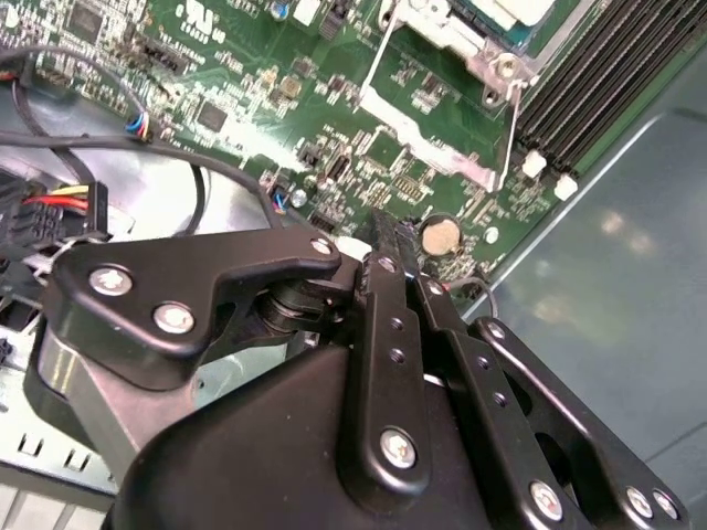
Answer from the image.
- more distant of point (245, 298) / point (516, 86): point (516, 86)
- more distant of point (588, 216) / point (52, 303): point (588, 216)
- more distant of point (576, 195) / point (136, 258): point (576, 195)
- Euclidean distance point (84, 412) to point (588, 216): 207 mm
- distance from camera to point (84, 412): 68 mm
